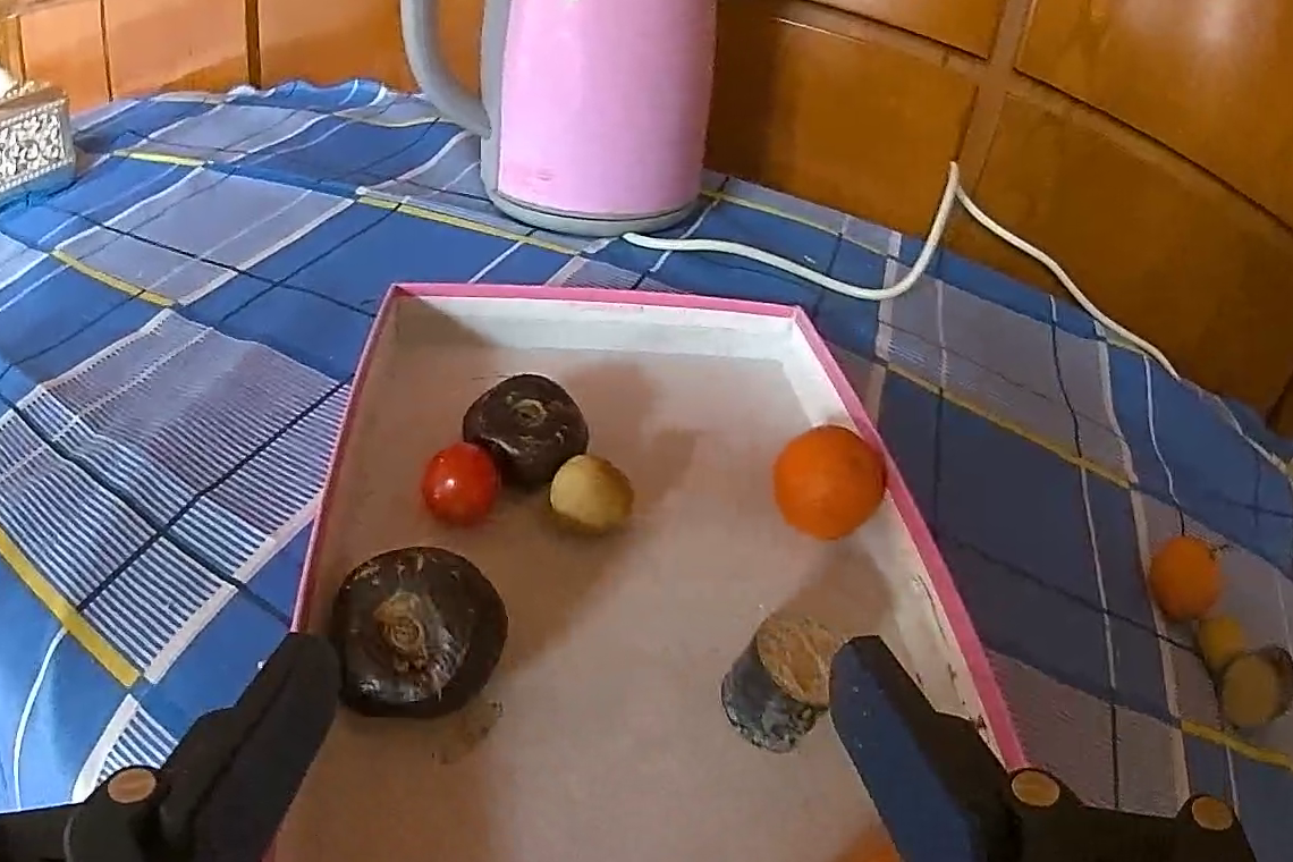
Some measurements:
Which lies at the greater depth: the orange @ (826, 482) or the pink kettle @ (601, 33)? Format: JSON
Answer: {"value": "pink kettle"}
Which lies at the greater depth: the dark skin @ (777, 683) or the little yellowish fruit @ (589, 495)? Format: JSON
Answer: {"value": "little yellowish fruit"}
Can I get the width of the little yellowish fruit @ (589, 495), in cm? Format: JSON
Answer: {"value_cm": 2.7}
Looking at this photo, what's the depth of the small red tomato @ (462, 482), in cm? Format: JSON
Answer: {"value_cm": 21.9}
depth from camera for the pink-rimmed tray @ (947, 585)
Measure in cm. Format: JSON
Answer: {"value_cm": 19.3}
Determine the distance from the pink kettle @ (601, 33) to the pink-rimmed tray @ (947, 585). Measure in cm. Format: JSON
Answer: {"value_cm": 32.3}
